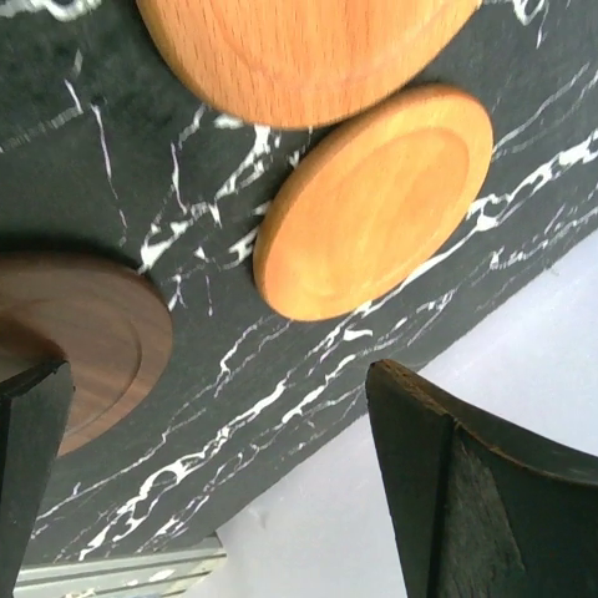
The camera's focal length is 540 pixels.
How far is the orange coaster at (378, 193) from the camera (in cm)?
16.1
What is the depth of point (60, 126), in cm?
10.6
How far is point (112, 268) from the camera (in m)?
0.136
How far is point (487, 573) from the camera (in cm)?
7.9
